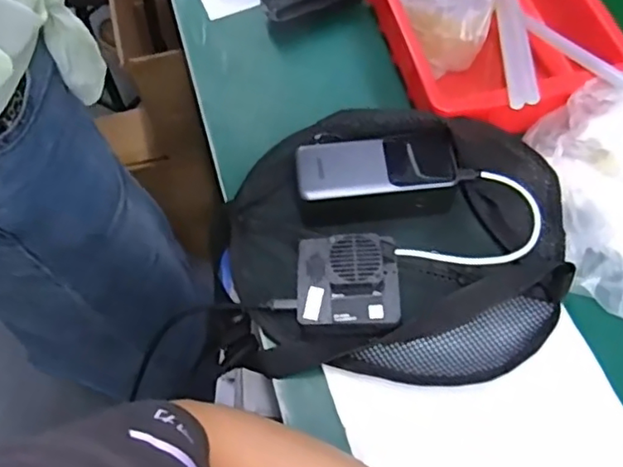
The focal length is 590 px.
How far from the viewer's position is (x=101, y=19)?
510mm

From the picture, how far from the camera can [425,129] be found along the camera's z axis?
1.606ft

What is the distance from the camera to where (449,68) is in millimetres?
581

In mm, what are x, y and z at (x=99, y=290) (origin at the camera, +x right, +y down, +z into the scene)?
(-227, 61, 633)

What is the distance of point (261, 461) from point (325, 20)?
0.463 metres

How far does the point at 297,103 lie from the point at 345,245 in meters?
0.210

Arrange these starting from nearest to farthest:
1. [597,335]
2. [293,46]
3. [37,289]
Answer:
[597,335]
[37,289]
[293,46]

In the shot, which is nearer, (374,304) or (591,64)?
(374,304)

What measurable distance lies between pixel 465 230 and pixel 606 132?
0.141 metres

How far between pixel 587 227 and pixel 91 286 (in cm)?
47.5

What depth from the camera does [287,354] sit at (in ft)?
1.514

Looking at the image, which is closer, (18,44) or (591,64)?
(18,44)

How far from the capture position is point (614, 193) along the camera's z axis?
488mm

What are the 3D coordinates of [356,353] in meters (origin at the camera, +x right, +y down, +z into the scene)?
(0.034, 0.091, 0.453)

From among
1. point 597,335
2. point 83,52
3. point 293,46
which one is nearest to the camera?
point 597,335

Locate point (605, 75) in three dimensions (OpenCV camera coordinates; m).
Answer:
(0.239, -0.129, 0.484)

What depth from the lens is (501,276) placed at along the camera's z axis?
46.3 centimetres

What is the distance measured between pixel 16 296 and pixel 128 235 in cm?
12.0

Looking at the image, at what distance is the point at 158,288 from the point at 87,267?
0.138 m

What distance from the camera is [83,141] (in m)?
0.526

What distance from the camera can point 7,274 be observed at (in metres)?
0.537

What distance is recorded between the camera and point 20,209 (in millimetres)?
480

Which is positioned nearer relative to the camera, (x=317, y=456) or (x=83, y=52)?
(x=317, y=456)
